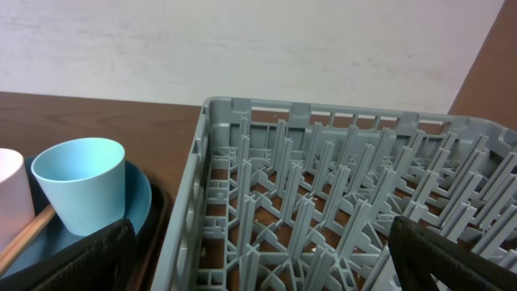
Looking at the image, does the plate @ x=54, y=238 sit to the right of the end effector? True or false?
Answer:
false
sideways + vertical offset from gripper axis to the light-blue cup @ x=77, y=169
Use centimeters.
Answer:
left by 19.2 cm, down by 6.8 cm
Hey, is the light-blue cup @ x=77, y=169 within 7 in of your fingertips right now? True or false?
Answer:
false
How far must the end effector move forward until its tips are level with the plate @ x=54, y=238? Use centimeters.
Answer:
12.7 cm
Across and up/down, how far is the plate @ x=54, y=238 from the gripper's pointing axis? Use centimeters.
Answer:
left by 20.6 cm, down by 12.6 cm
